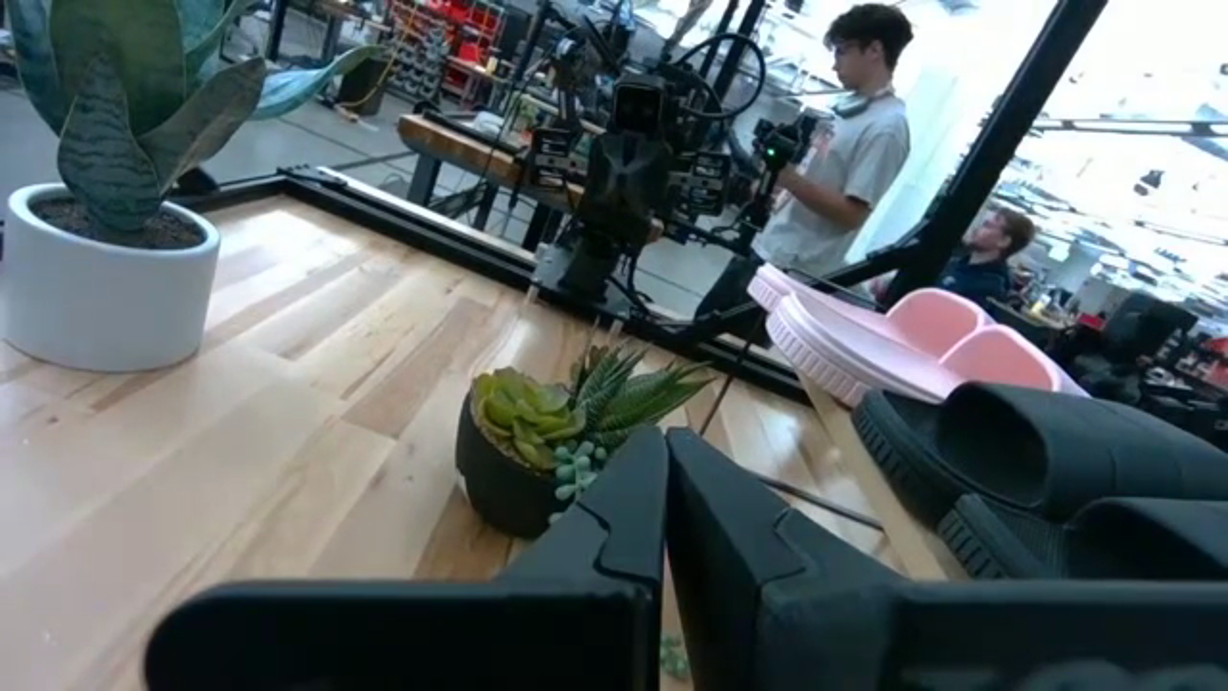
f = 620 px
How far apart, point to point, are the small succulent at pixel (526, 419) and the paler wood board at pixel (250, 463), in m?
From the small succulent at pixel (526, 419) to the paler wood board at pixel (250, 463) it is 0.148 m.
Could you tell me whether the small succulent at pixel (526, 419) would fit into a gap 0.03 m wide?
no
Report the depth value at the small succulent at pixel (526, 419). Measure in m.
The image puts the small succulent at pixel (526, 419) at a depth of 0.336 m.
